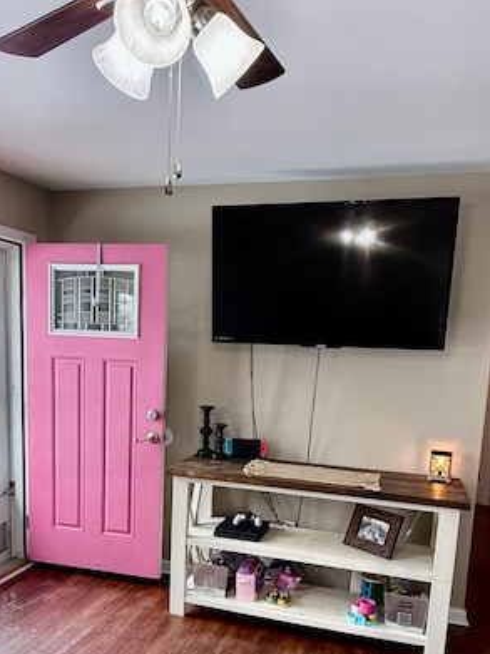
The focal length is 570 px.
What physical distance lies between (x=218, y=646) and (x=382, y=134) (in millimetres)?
2476

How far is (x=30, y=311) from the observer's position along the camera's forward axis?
3522mm

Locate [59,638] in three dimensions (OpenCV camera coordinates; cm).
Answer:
(-93, 155, 255)

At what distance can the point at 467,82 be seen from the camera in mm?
2160

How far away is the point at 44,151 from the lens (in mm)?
3073

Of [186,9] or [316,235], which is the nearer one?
[186,9]

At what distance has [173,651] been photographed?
2.50m

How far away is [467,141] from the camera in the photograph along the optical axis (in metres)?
2.75

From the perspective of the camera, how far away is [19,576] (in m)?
3.27

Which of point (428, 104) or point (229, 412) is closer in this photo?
point (428, 104)

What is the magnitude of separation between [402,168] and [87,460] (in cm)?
238

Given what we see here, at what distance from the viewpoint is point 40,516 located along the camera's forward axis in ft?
11.2

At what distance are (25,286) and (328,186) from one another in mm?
1870

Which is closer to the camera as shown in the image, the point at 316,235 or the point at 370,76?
the point at 370,76

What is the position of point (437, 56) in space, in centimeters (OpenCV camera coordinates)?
(58, -78, 197)

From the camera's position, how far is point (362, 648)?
2666 mm

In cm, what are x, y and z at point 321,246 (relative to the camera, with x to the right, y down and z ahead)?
(39, -36, 312)

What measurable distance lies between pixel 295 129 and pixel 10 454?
2523 millimetres

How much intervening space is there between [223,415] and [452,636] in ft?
5.81

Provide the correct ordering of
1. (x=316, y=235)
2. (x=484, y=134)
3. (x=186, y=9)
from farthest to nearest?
(x=316, y=235) → (x=484, y=134) → (x=186, y=9)

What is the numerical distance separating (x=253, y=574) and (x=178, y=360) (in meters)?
1.39

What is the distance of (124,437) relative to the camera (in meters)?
3.32

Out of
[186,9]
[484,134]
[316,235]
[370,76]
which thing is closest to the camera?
[186,9]
